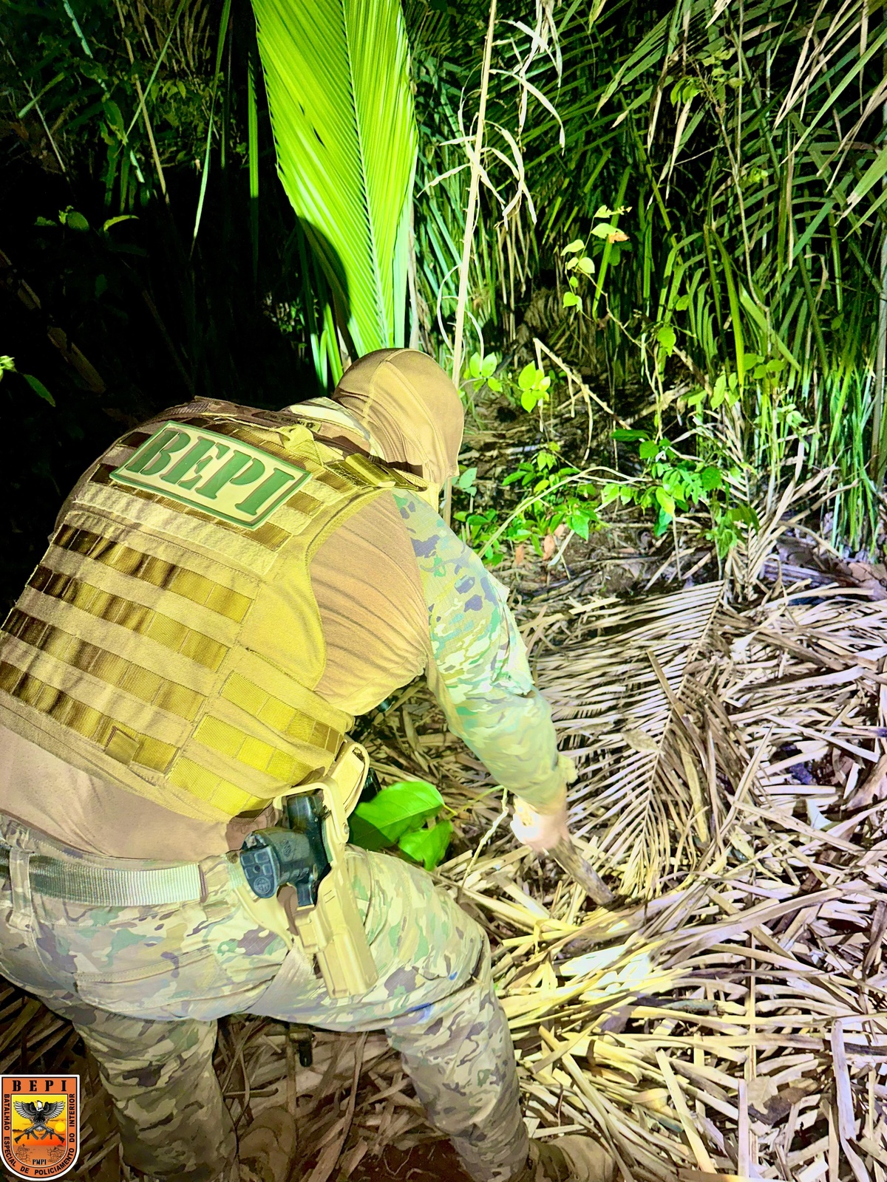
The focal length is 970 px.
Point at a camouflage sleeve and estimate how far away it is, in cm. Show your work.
Location: (482, 662)
Edges: (406, 494), (543, 811)
Span in pixels = √((543 - 406)² + (811 - 494)²) = 345 px
True span ≈ 51.0 cm
Distance = focal length · true span / span in pixels = 970 · 51.0 / 345 = 143.4 cm
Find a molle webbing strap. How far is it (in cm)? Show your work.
Location: (258, 535)
Edges: (92, 473), (287, 541)
Span in pixels = √((287 - 92)² + (541 - 473)²) = 207 px
True span ≈ 25.7 cm
Distance = focal length · true span / span in pixels = 970 · 25.7 / 207 = 120.4 cm
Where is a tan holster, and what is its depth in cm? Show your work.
Location: (336, 888)
Edges: (336, 996), (348, 739)
Span in pixels = √((348 - 336)² + (996 - 739)²) = 257 px
True span ≈ 34.1 cm
Distance = focal length · true span / span in pixels = 970 · 34.1 / 257 = 128.7 cm
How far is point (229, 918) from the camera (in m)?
1.26
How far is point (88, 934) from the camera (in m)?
1.23
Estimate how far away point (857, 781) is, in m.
2.08
